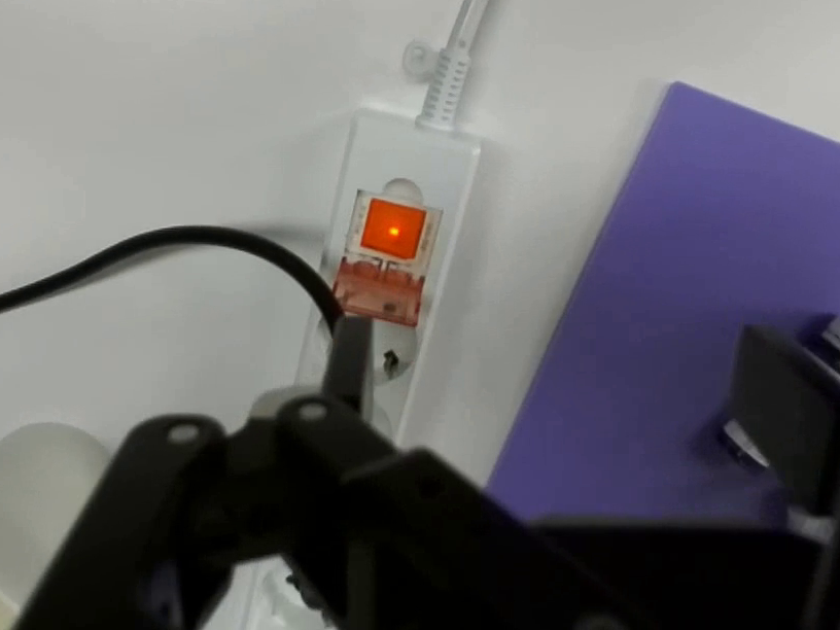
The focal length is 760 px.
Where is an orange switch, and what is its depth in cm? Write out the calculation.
Location: (394, 221)
Opposite edges: (366, 222), (421, 236)
Span in pixels = sqrt((421 - 366)**2 + (236 - 222)**2) = 57 px
True span ~ 2.2 cm
Distance from the camera = focal length * true span / span in pixels = 760 * 2.2 / 57 = 29.3 cm
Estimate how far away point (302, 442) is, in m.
0.11
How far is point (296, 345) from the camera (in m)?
0.34
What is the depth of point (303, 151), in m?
0.32
